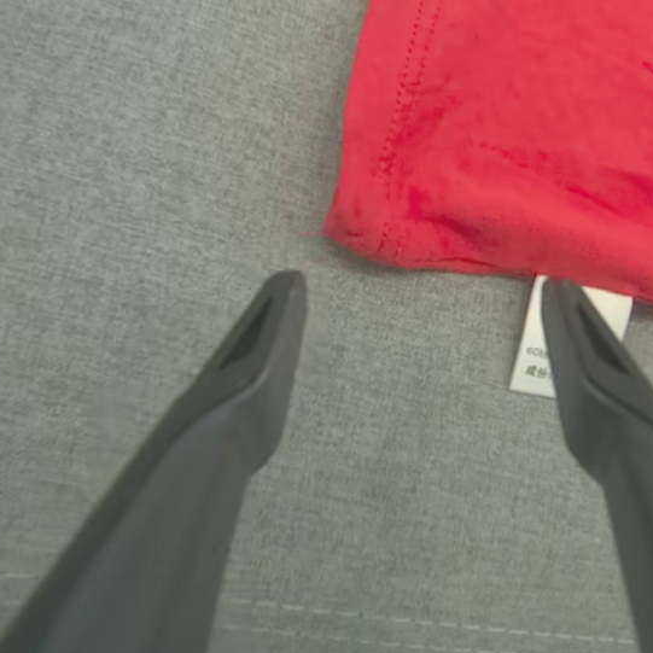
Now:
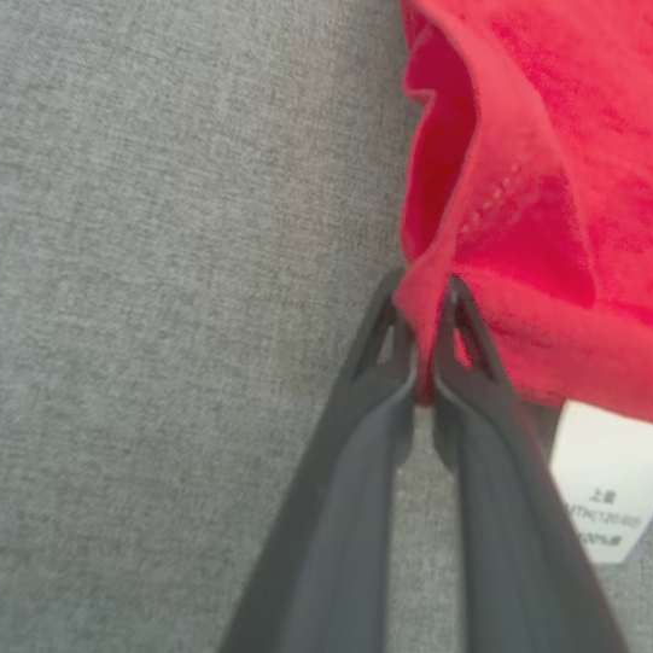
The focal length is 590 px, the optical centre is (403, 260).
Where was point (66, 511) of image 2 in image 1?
[174, 281]
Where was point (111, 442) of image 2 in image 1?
[208, 233]
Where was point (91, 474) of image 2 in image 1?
[193, 256]
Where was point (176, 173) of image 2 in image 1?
[255, 38]
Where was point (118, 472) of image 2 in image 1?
[214, 256]
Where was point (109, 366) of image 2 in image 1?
[206, 177]
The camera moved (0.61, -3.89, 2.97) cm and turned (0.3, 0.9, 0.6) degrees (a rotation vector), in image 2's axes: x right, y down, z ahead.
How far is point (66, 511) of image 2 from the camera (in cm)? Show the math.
Match in image 1: (174, 281)
Lens distortion: small
With the camera's turn undone = (174, 281) rotated by (-0.3, -0.9, -0.6) degrees = (163, 287)
Parallax in y = 287 - 511 = -224 px
Pixels from centre = 287 - 260 = 27 px
Depth = (focal length × move down - pixels from centre × move ahead) / parallax = (590 × (-3.89) - 27 × 2.97) / (-224) = (-2295.1 - 80.19) / (-224) = -2375.29 / (-224) = 10.6 cm
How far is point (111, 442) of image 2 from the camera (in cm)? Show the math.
Match in image 1: (208, 233)
Lens distortion: small
With the camera's turn undone = (208, 233) rotated by (-0.3, -0.9, -0.6) degrees = (197, 238)
Parallax in y = 238 - 442 = -204 px
Pixels from centre = 238 - 260 = -22 px
Depth = (focal length × move down - pixels from centre × move ahead) / parallax = (590 × (-3.89) - (-22) × 2.97) / (-204) = (-2295.1 - (-65.34)) / (-204) = -2229.76 / (-204) = 10.9 cm
